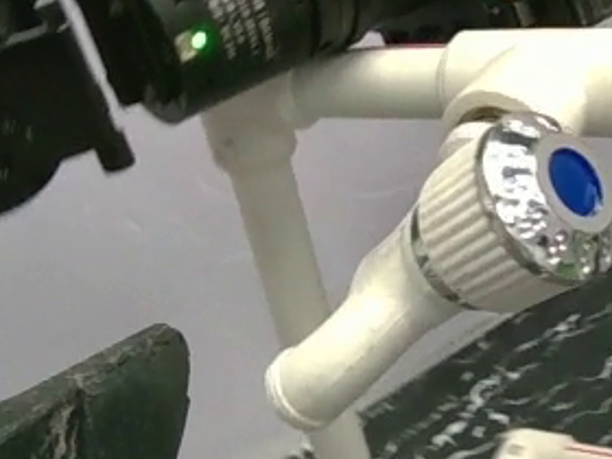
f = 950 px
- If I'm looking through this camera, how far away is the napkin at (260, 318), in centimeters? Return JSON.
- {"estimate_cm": null}
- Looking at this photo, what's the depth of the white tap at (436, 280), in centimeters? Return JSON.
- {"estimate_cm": 20.2}
